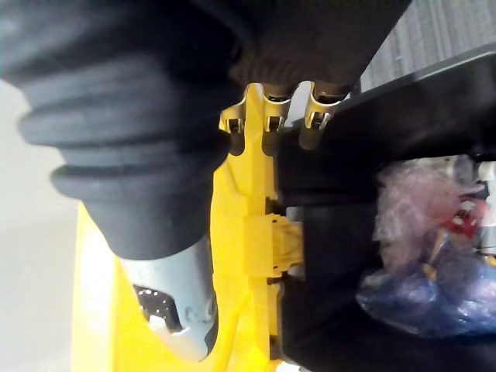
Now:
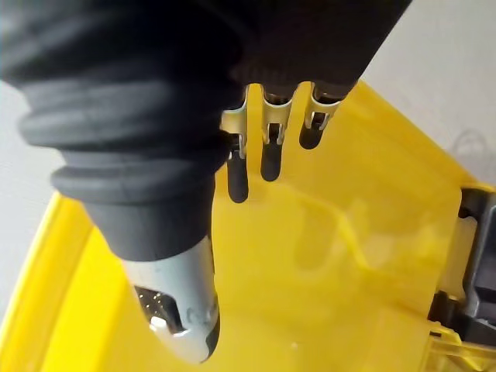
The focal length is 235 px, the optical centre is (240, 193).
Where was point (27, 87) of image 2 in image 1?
on the gripper
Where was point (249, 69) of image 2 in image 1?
on the gripper
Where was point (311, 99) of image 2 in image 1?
on the gripper
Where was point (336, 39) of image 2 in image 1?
on the gripper
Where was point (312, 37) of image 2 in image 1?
on the gripper
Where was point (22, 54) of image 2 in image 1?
on the gripper
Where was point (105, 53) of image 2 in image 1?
on the gripper
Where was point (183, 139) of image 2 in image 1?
on the gripper
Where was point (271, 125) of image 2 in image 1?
on the gripper
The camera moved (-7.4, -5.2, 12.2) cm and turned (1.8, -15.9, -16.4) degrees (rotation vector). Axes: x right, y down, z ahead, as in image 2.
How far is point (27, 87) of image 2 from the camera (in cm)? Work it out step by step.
Match in image 1: it moves with the camera, so can't triangulate
Estimated depth ≈ 4.5 cm
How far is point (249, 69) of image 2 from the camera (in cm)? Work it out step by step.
Match in image 1: it moves with the camera, so can't triangulate
Estimated depth ≈ 6.5 cm
